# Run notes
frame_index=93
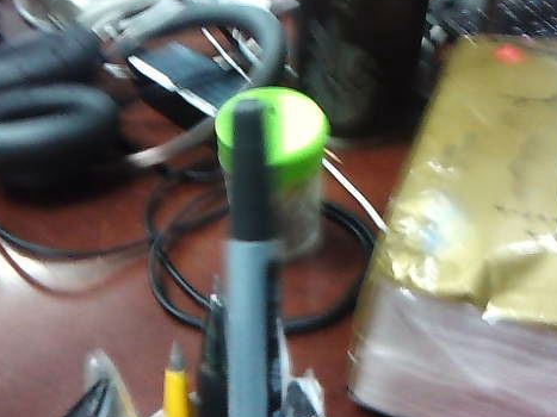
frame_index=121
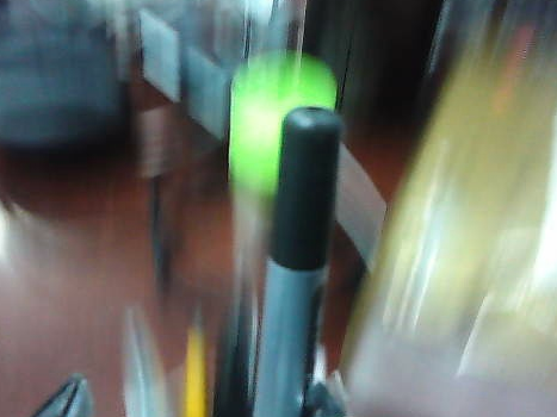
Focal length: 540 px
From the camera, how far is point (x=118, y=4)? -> approx. 48.3 centimeters
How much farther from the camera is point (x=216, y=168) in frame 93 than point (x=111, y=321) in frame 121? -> 7.6 centimeters
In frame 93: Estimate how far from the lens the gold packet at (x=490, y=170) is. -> approx. 19.9 centimeters
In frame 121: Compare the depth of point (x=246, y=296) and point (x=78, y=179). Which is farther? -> point (x=78, y=179)
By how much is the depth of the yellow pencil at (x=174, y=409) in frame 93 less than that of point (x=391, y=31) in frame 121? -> 19.9 centimeters
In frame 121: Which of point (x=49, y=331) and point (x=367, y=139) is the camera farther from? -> point (x=367, y=139)
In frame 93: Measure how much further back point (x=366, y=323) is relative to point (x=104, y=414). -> approx. 10.5 centimeters
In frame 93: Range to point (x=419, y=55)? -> approx. 33.5 centimeters
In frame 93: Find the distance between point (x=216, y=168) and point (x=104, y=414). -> approx. 26.7 centimeters
